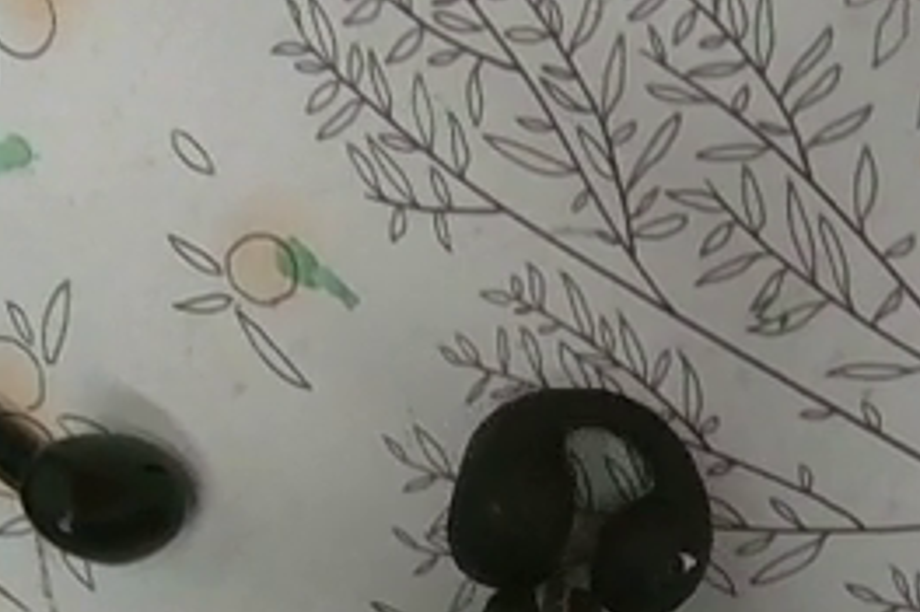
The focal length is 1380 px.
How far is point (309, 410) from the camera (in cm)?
15.4
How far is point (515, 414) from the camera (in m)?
0.147
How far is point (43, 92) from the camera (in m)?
0.153
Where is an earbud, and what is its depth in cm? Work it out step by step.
Location: (512, 508)
Edges: (459, 467), (711, 529)
Apparent size = √((711 − 459)² + (529 − 467)²) = 260 px
Real size ≈ 2.7 cm
Distance from the camera = focal length × real size / apparent size = 1380 × 2.7 / 260 = 14.3 cm
